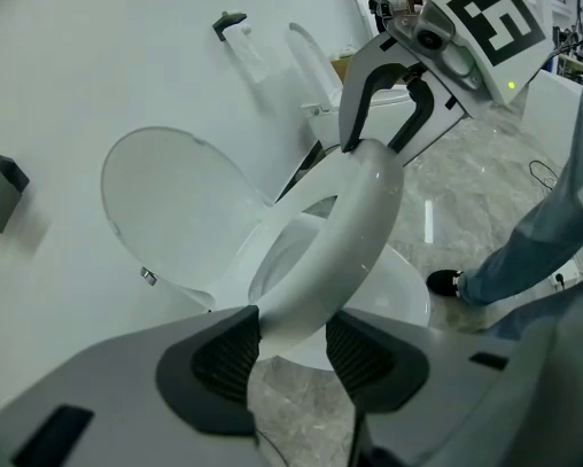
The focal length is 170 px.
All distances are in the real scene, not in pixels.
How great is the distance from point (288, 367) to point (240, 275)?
49.4 centimetres

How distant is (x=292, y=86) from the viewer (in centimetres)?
99.3

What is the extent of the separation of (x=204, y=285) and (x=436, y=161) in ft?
4.676

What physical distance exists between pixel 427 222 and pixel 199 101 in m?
1.196

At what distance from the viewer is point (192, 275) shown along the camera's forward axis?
0.402 meters

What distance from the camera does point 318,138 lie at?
1026 mm

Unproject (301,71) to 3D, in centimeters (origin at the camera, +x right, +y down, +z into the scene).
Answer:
(7.6, -125.0, 102.7)

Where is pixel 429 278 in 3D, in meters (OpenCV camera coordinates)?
(0.559, 0.186, 0.583)

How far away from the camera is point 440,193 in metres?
0.773

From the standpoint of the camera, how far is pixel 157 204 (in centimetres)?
34.0

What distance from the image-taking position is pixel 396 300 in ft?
1.029

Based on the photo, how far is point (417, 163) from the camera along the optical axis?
950mm

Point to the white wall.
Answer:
(76, 61)

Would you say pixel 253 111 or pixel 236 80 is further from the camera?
pixel 253 111

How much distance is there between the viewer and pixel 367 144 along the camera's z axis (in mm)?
129

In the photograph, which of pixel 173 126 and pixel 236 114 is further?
pixel 236 114

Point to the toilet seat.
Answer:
[357,223]

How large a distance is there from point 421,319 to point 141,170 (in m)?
0.649

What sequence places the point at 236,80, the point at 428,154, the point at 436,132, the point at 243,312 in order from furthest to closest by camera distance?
the point at 428,154
the point at 236,80
the point at 436,132
the point at 243,312
